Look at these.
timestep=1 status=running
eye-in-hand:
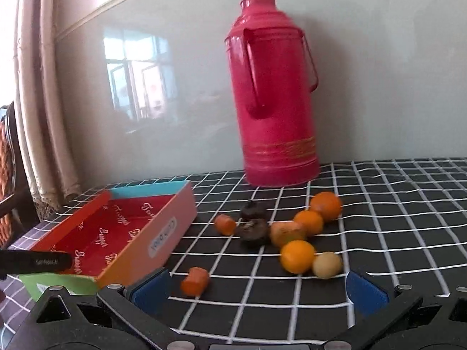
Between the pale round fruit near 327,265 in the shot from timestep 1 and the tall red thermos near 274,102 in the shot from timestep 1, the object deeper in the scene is the tall red thermos.
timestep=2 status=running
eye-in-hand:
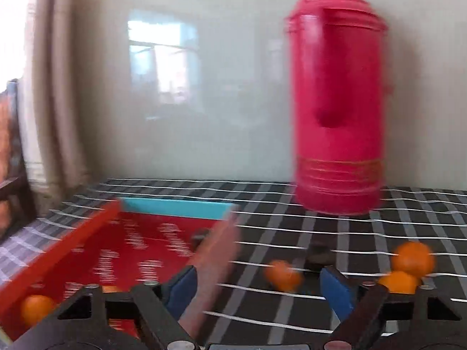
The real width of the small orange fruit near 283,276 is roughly 4 cm.
